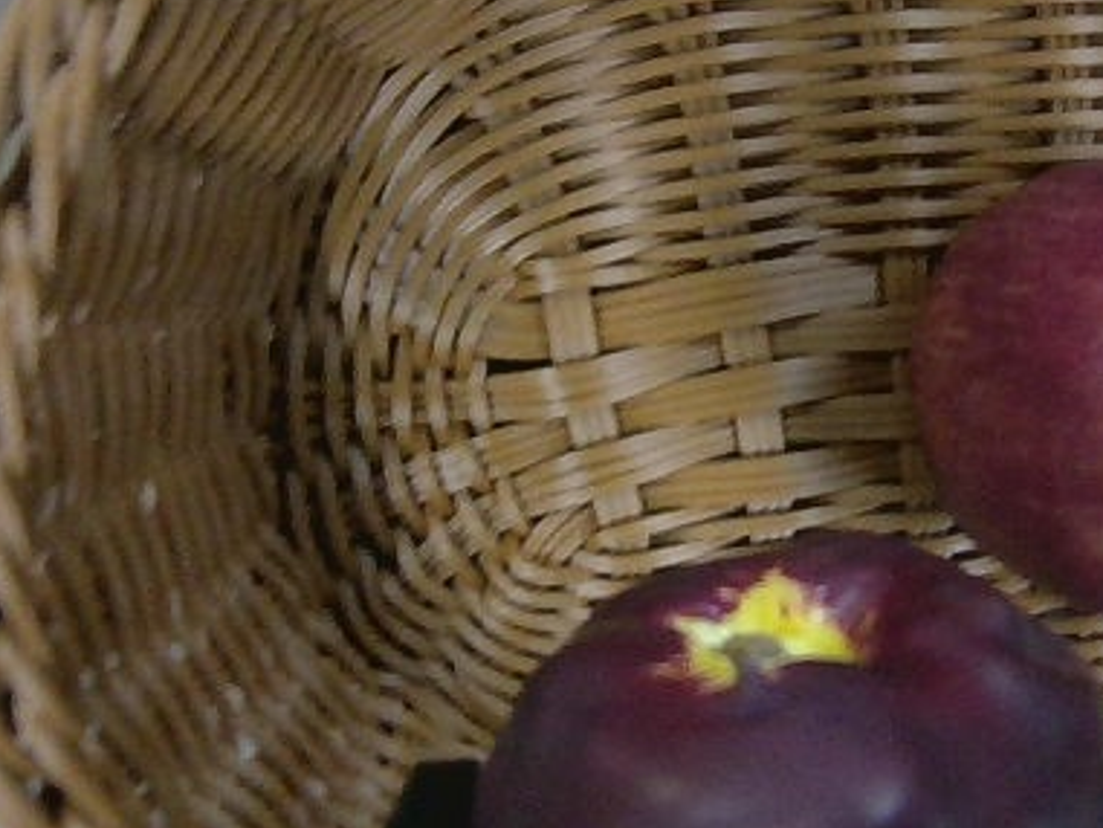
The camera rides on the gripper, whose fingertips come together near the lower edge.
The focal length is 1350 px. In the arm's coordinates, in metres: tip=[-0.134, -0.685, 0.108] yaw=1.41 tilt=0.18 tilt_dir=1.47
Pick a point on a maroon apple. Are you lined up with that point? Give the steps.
Maroon apple: pixel (797, 791)
Spot straight below the gripper: (785, 809)
Gap right in the picture ≈ -0.007 m
Gap up in the picture ≈ 0.017 m
Picture right, in the arm's axes = (cos(yaw), sin(yaw)) = (cos(1.41), sin(1.41)) = (0.160, 0.987)
Picture up, in the arm's axes = (-sin(yaw), cos(yaw)) = (-0.987, 0.160)
Move = gap right × picture right + gap up × picture up = -0.007 × (0.160, 0.987) + 0.017 × (-0.987, 0.160) = (-0.018, -0.004) m
New position = tip + move = (-0.134, -0.685) + (-0.018, -0.004) = (-0.152, -0.689) m
Length of the move = √((-0.018)² + (-0.004)²) = 0.018 m
Lined up (within 0.02 m)? 0.018 < 0.02, so yes
